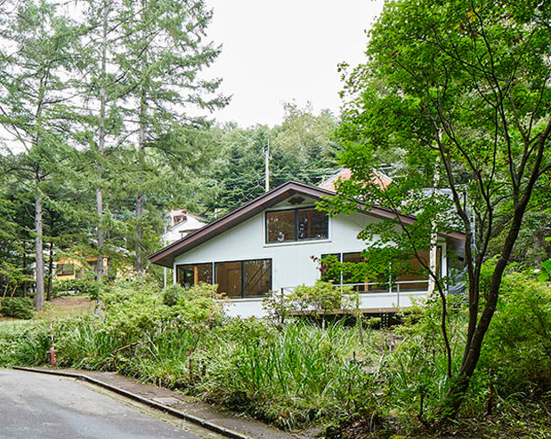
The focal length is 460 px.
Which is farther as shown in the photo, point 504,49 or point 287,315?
point 287,315

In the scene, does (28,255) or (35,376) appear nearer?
(35,376)

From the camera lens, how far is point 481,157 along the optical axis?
4.64m

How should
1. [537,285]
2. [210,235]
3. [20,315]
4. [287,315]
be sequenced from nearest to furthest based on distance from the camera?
[537,285], [287,315], [210,235], [20,315]

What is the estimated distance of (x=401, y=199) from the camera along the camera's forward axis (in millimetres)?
4704

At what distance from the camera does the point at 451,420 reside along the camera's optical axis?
4.08 meters

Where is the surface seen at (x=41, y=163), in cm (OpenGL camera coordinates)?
(-1116, 265, -2152)

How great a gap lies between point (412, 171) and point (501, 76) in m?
1.16

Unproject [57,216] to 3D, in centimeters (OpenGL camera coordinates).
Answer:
(-1292, 18, -2678)

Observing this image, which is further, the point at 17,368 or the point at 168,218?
the point at 168,218

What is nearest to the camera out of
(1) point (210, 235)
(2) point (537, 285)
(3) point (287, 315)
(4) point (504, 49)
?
(4) point (504, 49)

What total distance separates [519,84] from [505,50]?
52cm

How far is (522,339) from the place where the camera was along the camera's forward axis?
15.7 ft

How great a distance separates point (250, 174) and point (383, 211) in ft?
65.7

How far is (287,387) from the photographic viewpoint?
5405 millimetres

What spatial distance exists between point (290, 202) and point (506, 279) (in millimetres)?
11918

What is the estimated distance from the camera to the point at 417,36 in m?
4.01

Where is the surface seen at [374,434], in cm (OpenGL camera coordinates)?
(91, -199, -427)

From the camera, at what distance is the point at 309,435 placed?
4.68m

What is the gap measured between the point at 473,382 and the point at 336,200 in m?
2.06

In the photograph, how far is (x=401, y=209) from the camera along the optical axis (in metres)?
4.87

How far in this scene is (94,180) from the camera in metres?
20.7

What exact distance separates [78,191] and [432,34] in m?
26.2
